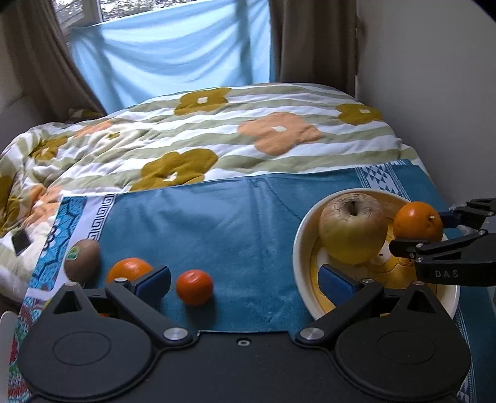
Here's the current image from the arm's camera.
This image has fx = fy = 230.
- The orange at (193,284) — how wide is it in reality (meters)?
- 0.036 m.
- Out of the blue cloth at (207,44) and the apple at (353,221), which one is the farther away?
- The blue cloth.
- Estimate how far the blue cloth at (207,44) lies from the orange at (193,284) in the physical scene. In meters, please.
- 1.474 m.
